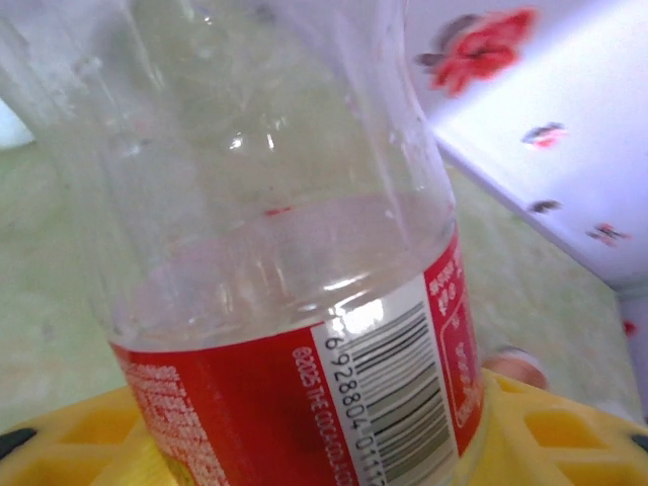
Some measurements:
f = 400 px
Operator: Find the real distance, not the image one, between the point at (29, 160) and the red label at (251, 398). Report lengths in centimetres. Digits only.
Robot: 26.6
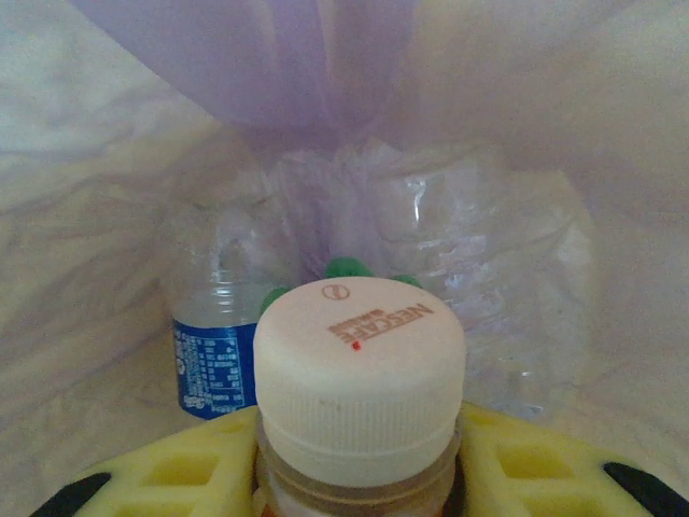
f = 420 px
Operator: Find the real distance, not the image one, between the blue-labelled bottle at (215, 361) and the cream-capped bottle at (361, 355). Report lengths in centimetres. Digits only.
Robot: 11.2
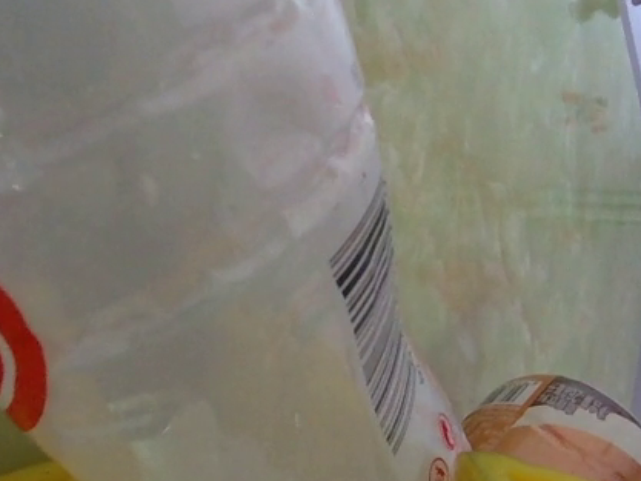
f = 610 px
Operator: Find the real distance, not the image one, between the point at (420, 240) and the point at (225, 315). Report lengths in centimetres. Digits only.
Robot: 12.7
